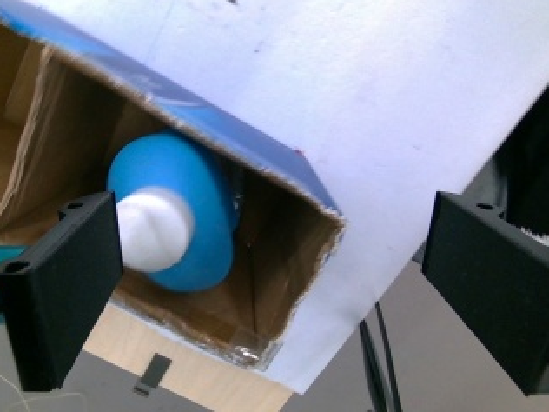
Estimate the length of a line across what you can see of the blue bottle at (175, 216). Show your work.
True span ≈ 7.8 cm
Edge pixels: (158, 134), (191, 290)
Span in the image = sqrt((191 - 158)^2 + (290 - 134)^2) = 159 px
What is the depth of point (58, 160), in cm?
21.1
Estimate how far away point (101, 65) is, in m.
0.168
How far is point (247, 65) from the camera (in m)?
0.310
